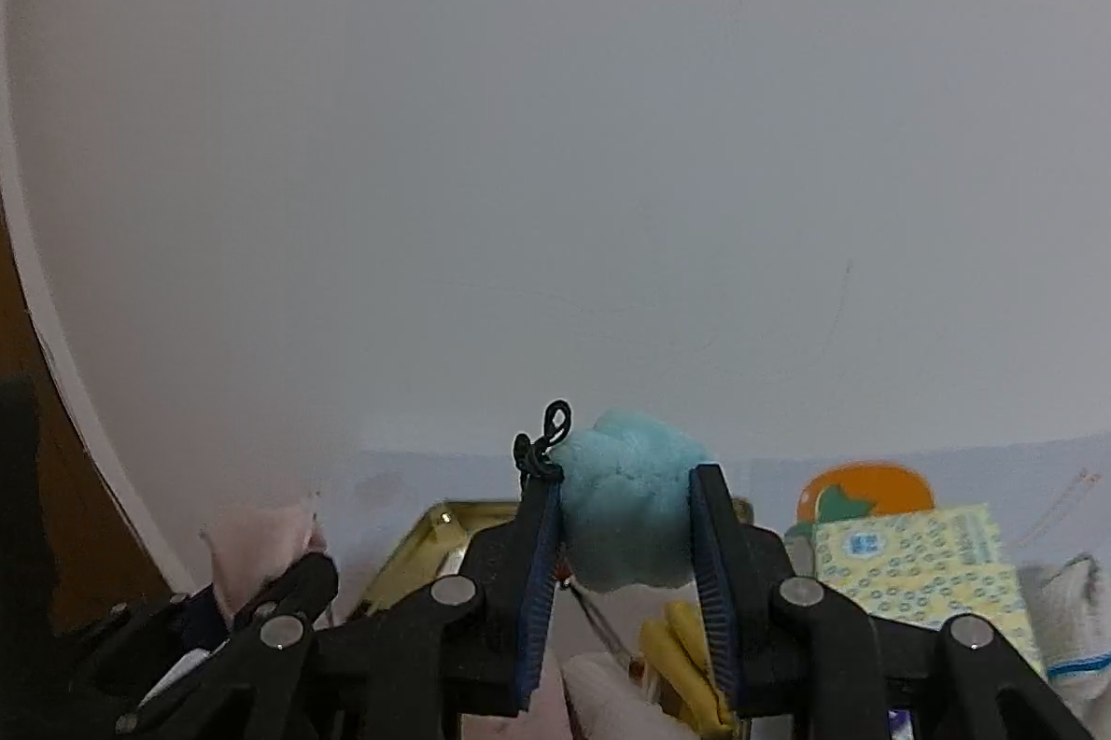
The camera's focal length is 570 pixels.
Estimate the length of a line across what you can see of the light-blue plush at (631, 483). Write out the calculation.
Actual size ≈ 3.8 cm
Edge pixels: (628, 411), (637, 582)
Apparent size = sqrt((637 - 628)^2 + (582 - 411)^2) = 171 px
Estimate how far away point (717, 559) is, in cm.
9.0
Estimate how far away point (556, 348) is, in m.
0.361
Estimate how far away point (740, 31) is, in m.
0.238
